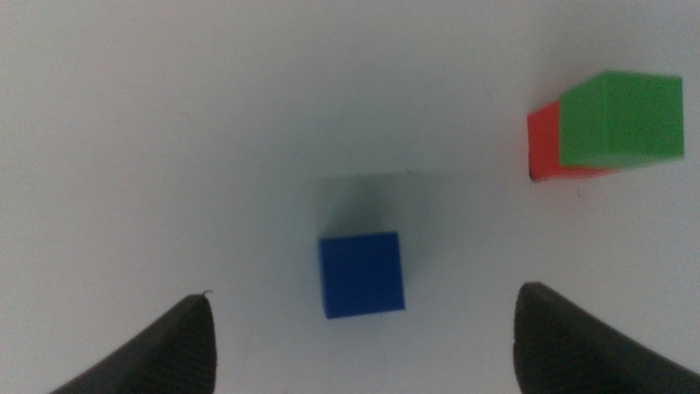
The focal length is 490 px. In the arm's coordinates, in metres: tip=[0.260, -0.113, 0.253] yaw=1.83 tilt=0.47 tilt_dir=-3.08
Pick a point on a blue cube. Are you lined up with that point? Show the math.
Blue cube: pixel (363, 273)
Where the gripper would land: (332, 269)
Gap right in the picture ≈ 0.019 m
Gap up in the picture ≈ -0.003 m
Picture right, in the arm's axes = (cos(yaw), sin(yaw)) = (cos(1.83), sin(1.83)) = (-0.256, 0.967)
Picture up, in the arm's axes = (-sin(yaw), cos(yaw)) = (-0.967, -0.256)
Move = gap right * picture right + gap up * picture up = 0.019 * (-0.256, 0.967) + (-0.003) * (-0.967, -0.256) = (-0.002, 0.019) m
Goal = tip + move = (0.260, -0.113) + (-0.002, 0.019) = (0.258, -0.094) m
Distance to move = sqrt((-0.002)^2 + 0.019^2) = 0.019 m
Lined up (within 0.02 m)? 0.019 < 0.02, so yes
